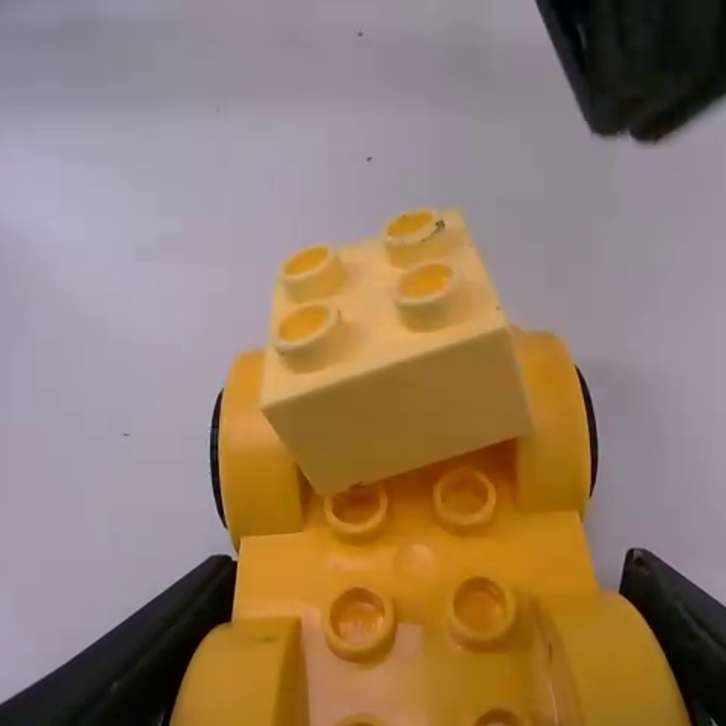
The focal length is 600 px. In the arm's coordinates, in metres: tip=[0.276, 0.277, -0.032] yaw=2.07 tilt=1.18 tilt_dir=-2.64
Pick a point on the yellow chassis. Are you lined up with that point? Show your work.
Yellow chassis: pixel (413, 567)
Spot straight below the gripper: (429, 587)
Gap right in the image ~ -0.001 m
Gap up in the image ~ -0.003 m
Image right, in the arm's axes = (cos(yaw), sin(yaw)) = (cos(2.07), sin(2.07)) = (-0.479, 0.878)
Image up, in the arm's axes = (-sin(yaw), cos(yaw)) = (-0.878, -0.479)
Move = gap right * image right + gap up * image up = -0.001 * (-0.479, 0.878) + (-0.003) * (-0.878, -0.479) = (0.003, 0.001) m
New position = tip + move = (0.276, 0.277) + (0.003, 0.001) = (0.279, 0.278) m
Length of the move = sqrt(0.003**2 + 0.001**2) = 0.003 m
Lined up (within 0.02 m)? 0.003 < 0.02, so yes
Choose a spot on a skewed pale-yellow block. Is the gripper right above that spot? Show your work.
Skewed pale-yellow block: pixel (401, 394)
Spot straight below the gripper: (429, 587)
Gap right in the image ~ -0.002 m
Gap up in the image ~ 0.010 m
Image right, in the arm's axes = (cos(yaw), sin(yaw)) = (cos(2.07), sin(2.07)) = (-0.479, 0.878)
Image up, in the arm's axes = (-sin(yaw), cos(yaw)) = (-0.878, -0.479)
Move = gap right * image right + gap up * image up = -0.002 * (-0.479, 0.878) + 0.010 * (-0.878, -0.479) = (-0.008, -0.007) m
New position = tip + move = (0.276, 0.277) + (-0.008, -0.007) = (0.268, 0.270) m
Length of the move = sqrt((-0.008)**2 + (-0.007)**2) = 0.011 m
Lined up (within 0.02 m)? 0.011 < 0.02, so yes
